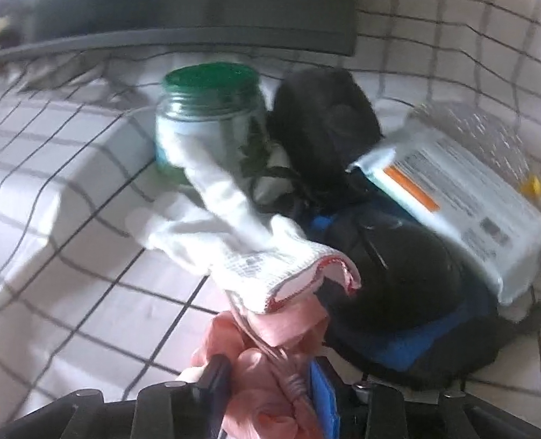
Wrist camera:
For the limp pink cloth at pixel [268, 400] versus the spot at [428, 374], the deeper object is the spot at [428, 374].
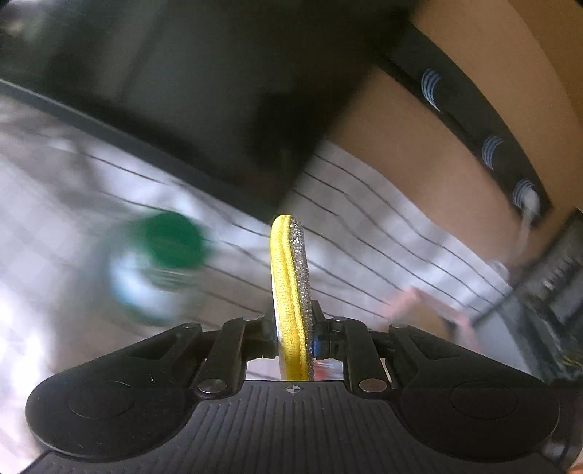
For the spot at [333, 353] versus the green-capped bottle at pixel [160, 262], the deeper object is the green-capped bottle at pixel [160, 262].
